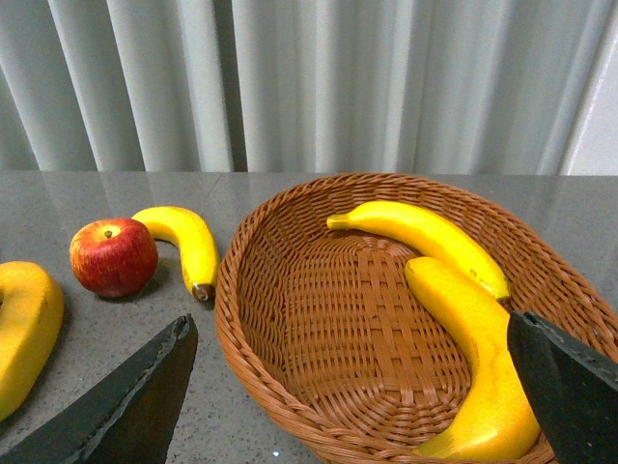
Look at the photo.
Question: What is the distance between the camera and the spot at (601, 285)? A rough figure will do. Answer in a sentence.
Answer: The camera's distance to the spot at (601, 285) comes out to 14 inches.

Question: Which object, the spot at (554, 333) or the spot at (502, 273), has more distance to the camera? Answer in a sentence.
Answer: Of the spot at (554, 333) and the spot at (502, 273), the one sitting further away is the spot at (502, 273).

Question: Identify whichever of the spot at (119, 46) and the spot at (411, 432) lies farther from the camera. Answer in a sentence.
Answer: Between the spot at (119, 46) and the spot at (411, 432), the more distant from the lens is the spot at (119, 46).

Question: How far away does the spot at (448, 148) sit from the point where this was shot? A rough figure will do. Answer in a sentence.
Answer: The photo places the spot at (448, 148) at a depth of 25 inches.

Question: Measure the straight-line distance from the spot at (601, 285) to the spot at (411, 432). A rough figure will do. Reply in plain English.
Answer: Straight-line distance, the spot at (601, 285) to the spot at (411, 432): 11 inches.

